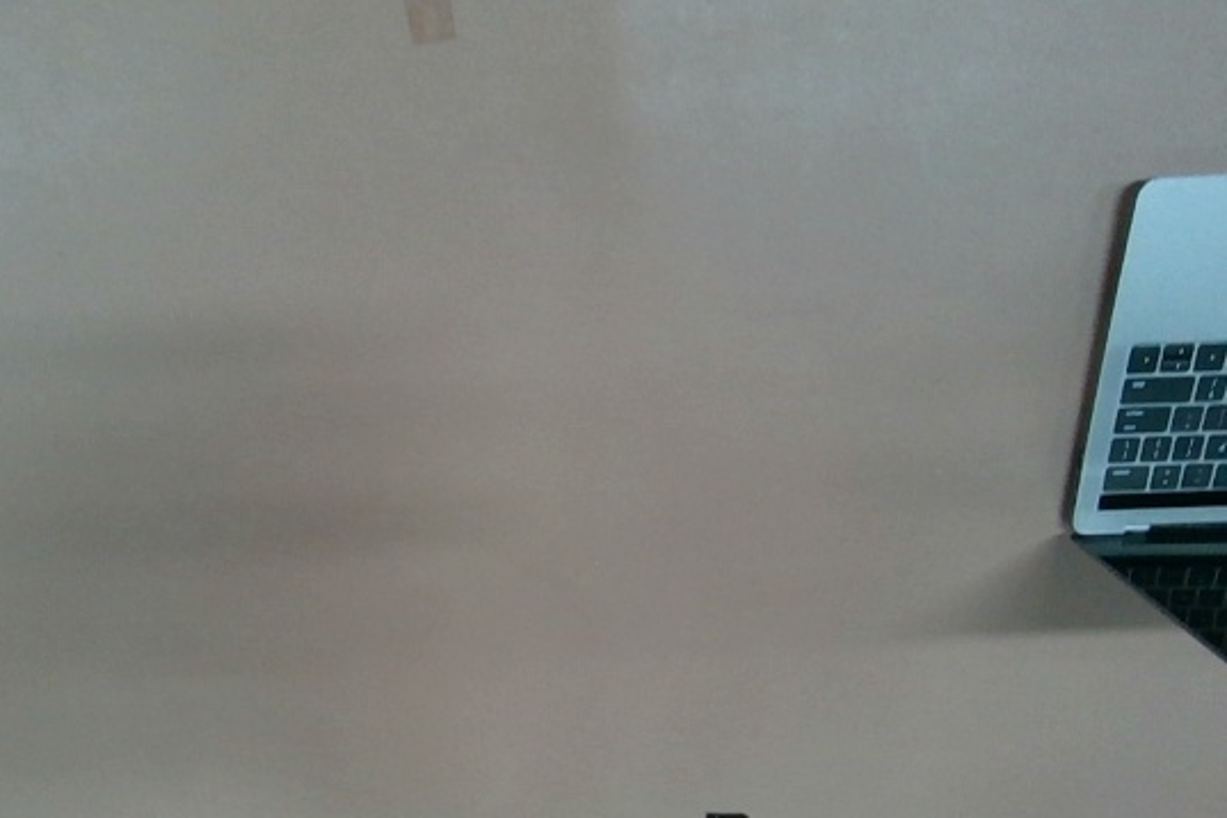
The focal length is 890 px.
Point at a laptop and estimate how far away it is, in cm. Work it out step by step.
Position in the image: (1148, 510)
Edge pixels: (1149, 181), (1149, 597)
Size in pixels = 597 - 181 = 416 px
Physical size ~ 22.8 cm
Depth = focal length * physical size / size in pixels = 890 * 22.8 / 416 = 48.8 cm
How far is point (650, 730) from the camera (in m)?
0.609
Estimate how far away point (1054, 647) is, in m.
0.581
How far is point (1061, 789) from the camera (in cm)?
62.1
